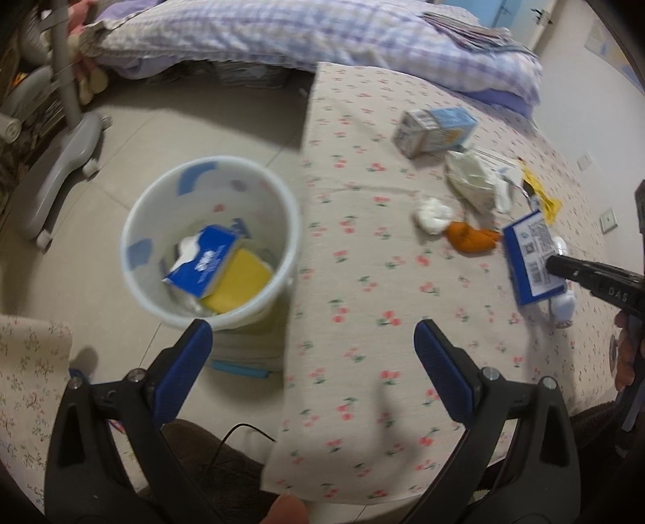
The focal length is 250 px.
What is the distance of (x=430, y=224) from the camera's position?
0.20 m

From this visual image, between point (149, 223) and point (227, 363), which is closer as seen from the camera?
point (149, 223)

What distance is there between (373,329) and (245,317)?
10.2cm

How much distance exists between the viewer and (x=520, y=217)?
0.24 meters

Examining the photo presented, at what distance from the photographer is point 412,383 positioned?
16.2 centimetres

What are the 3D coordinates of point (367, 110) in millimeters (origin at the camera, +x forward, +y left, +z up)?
(289, -74, 193)

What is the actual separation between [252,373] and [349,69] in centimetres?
52.7

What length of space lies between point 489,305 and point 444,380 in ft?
0.55

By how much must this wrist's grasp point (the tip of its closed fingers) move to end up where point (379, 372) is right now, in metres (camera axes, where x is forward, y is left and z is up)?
(0.037, -0.050, -0.055)

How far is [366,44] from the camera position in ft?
1.18

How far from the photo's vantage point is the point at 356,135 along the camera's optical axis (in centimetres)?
27.0

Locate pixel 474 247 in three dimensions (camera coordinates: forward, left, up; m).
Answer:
(0.203, -0.156, 0.006)

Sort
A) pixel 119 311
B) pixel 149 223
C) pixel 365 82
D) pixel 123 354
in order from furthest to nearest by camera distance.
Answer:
pixel 119 311, pixel 123 354, pixel 365 82, pixel 149 223

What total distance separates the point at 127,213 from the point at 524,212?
0.86 m

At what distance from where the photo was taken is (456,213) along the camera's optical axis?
229mm

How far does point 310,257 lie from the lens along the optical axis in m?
0.21

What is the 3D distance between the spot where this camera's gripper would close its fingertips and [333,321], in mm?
61

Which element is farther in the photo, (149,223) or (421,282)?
(149,223)

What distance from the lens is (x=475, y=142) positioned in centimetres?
29.2

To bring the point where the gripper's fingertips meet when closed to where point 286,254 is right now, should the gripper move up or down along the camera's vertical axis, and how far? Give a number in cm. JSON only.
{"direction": "up", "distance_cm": 3.4}

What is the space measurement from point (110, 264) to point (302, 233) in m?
0.58

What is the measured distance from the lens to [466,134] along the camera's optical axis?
0.25 meters

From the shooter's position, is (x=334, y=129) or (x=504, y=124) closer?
(x=334, y=129)

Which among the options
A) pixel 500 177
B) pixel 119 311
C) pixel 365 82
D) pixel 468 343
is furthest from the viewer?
pixel 119 311

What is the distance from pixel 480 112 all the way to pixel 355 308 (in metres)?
0.45

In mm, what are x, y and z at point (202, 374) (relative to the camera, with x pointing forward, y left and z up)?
(423, 222, -243)

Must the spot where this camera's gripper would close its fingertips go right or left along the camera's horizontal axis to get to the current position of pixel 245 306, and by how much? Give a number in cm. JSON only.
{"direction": "left", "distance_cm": 5.4}
